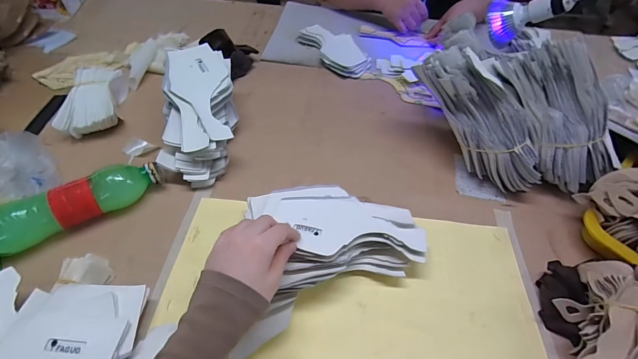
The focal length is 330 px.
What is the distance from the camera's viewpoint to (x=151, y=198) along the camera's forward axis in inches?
18.87

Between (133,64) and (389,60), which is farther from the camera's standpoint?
(389,60)

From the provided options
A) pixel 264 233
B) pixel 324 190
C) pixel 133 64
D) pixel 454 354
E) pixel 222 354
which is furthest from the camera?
pixel 133 64

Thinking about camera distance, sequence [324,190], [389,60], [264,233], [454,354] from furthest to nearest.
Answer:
[389,60], [324,190], [454,354], [264,233]

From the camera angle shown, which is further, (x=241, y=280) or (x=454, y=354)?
(x=454, y=354)

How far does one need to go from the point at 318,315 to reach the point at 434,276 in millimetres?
156

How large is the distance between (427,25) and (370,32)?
15.8 centimetres

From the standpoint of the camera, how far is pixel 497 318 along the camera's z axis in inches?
15.36

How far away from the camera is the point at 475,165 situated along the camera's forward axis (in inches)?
19.81

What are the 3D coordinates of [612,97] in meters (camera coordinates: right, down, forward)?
(0.576, -0.162, 0.649)

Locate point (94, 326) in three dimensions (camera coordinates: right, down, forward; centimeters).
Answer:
(-22.8, 14.9, 33.5)

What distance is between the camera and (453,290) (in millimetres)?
412

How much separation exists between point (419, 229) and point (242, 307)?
0.784ft

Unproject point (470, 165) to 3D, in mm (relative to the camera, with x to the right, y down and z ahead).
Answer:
(234, -21, 511)

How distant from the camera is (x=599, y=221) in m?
0.432

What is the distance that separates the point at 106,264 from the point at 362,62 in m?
0.581

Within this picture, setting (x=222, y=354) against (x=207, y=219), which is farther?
(x=207, y=219)

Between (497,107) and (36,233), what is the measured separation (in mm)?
625

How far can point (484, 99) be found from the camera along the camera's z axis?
0.480m

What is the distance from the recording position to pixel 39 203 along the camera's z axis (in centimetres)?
40.2

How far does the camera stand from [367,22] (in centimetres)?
82.6

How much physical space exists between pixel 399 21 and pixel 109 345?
792 mm

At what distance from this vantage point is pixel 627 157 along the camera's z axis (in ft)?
1.711
